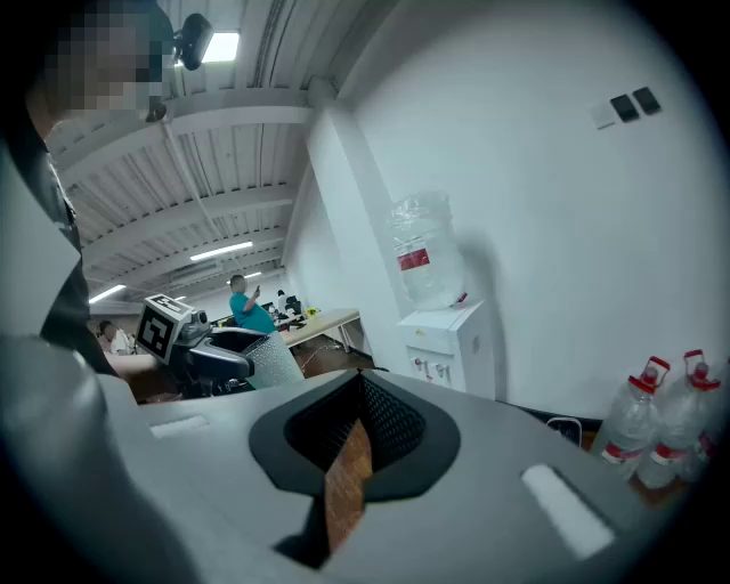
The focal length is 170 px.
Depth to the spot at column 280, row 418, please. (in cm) roughly 5.5 cm
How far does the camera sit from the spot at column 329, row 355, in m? roughly 3.092 m
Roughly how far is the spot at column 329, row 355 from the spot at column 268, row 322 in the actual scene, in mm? roughly 1364 mm
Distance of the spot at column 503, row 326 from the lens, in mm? roughly 739 mm
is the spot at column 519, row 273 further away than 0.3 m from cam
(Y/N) Y
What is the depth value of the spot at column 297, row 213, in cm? roughly 285.5 cm
